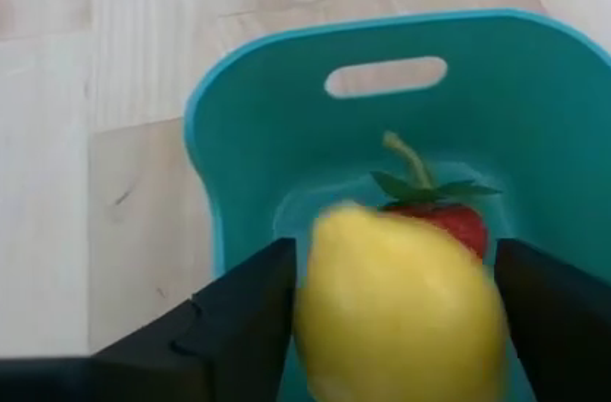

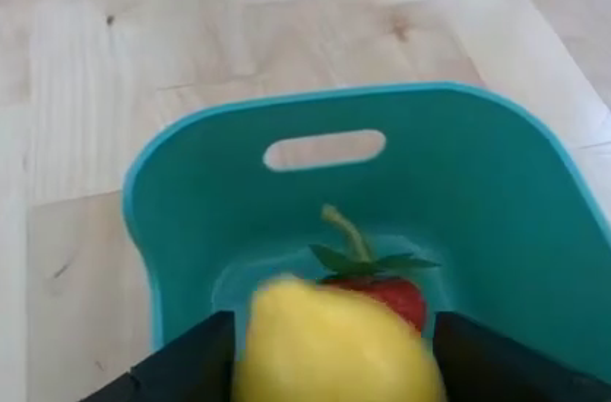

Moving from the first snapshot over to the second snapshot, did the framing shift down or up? up
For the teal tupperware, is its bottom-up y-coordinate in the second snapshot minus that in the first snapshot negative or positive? negative
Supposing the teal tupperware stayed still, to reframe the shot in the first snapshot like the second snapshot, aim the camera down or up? up
